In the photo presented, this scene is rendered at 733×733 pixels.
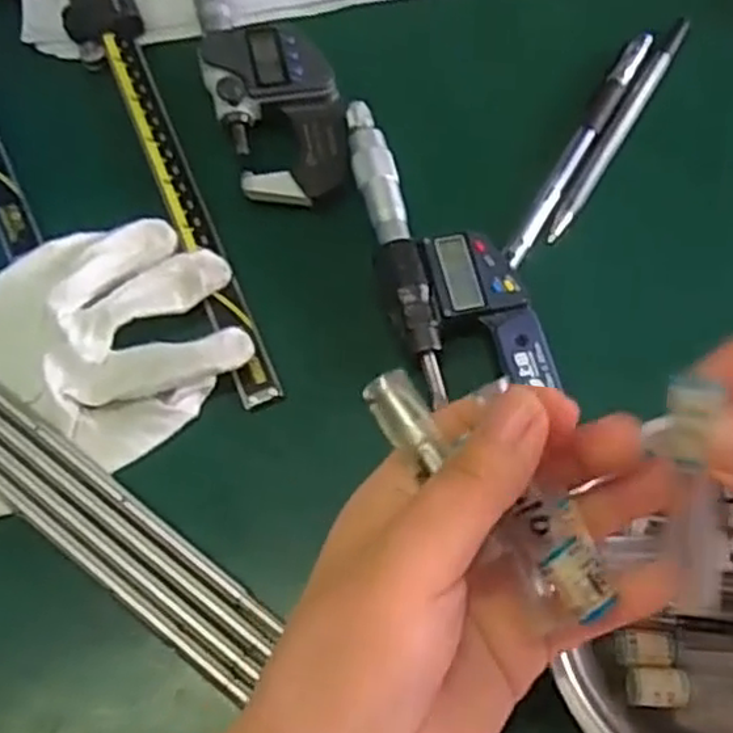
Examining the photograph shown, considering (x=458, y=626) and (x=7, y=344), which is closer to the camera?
(x=458, y=626)

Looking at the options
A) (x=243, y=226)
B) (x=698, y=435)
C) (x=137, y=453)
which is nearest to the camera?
(x=698, y=435)

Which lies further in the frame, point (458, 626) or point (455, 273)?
point (455, 273)

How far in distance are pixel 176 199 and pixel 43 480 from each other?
0.134 meters

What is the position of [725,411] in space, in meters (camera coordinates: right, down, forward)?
(0.080, 0.010, 0.179)

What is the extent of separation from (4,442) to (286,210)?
15.2cm

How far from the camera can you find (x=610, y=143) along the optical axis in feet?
1.253

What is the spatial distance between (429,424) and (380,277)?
14.7 cm

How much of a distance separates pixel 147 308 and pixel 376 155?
0.118 m

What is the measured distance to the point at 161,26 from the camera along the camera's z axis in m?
0.434

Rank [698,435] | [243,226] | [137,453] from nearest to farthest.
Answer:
1. [698,435]
2. [137,453]
3. [243,226]

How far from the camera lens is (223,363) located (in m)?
0.334

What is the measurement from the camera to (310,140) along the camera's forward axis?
1.273 ft

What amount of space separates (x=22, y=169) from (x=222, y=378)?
145 mm

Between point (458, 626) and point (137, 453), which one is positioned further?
point (137, 453)

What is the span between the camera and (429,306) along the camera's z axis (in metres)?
0.341

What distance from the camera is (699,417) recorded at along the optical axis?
0.600 feet

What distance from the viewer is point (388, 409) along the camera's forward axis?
8.84 inches

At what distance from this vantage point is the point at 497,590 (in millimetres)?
220

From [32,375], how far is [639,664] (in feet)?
0.842

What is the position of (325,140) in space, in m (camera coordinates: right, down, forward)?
(-0.017, -0.100, 0.387)

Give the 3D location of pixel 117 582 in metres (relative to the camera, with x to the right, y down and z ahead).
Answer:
(-0.091, 0.081, 0.314)

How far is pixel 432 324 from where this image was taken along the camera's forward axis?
0.339 meters
